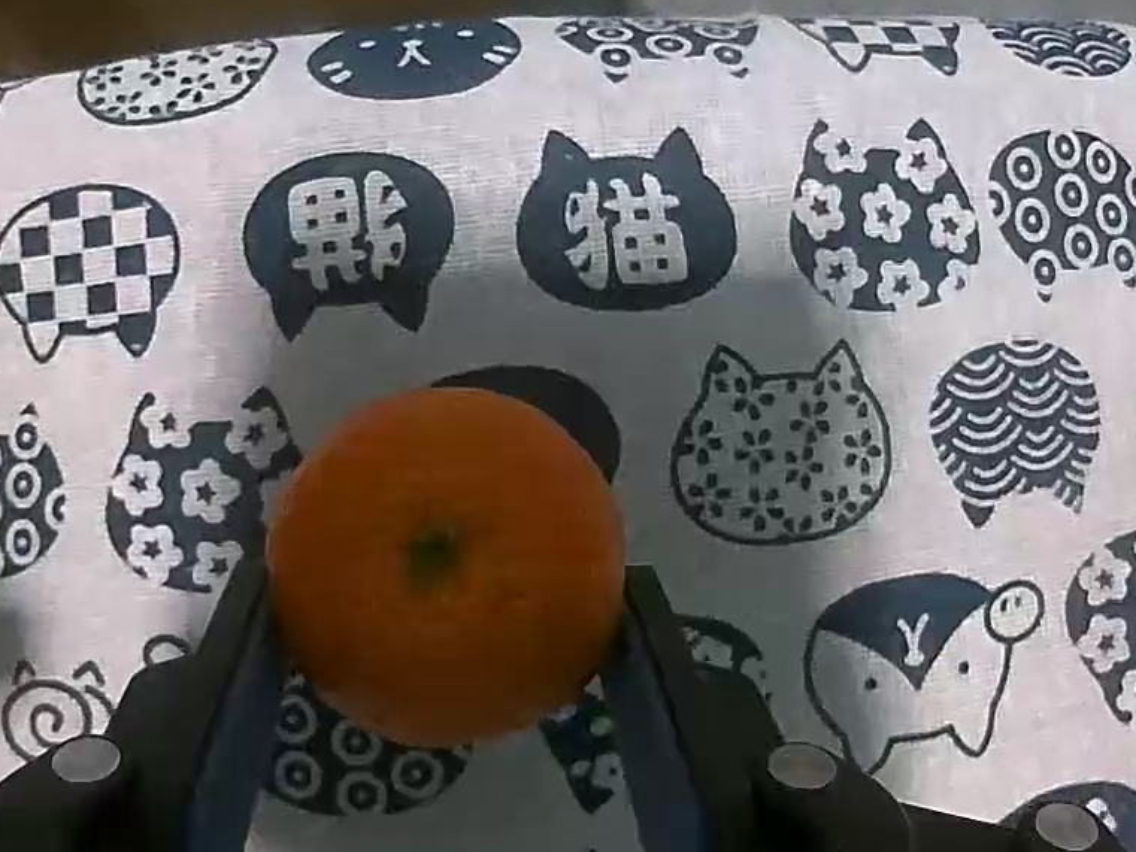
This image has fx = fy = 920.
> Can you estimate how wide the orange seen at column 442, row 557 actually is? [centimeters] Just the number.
4.1
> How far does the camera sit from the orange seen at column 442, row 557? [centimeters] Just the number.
9.6
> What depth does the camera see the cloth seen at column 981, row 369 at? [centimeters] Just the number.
15.6
